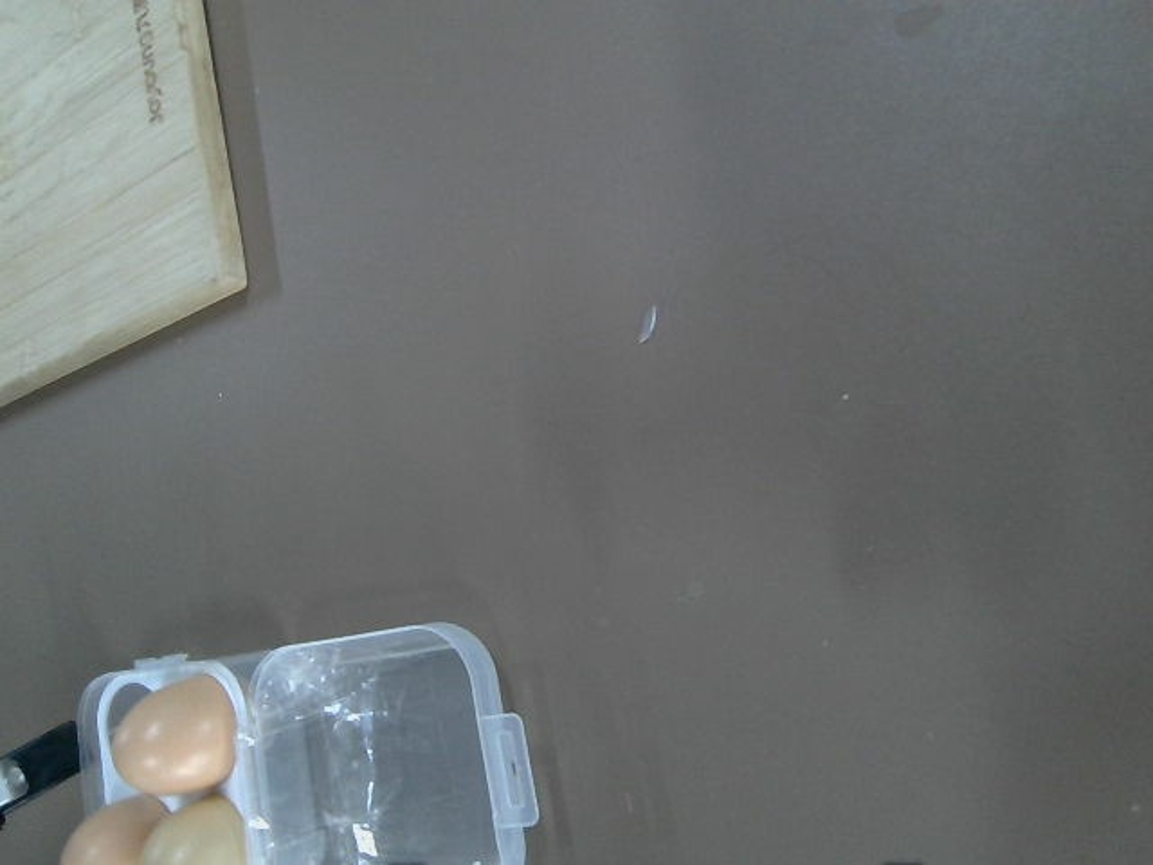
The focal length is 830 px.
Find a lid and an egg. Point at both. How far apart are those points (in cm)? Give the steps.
Lid: at (390, 752), depth ≈ 32.5 cm
Egg: at (173, 743), depth ≈ 31.1 cm
Gap across the image ≈ 7.8 cm
Depth gap = 32.5 - 31.1 = 1.4 cm
Distance = √(gap across the image² + depth gap²) = √(7.8² + 1.4²) = 7.9 cm
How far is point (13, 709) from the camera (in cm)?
45.3
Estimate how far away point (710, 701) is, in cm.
27.2
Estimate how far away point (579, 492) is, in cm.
29.7
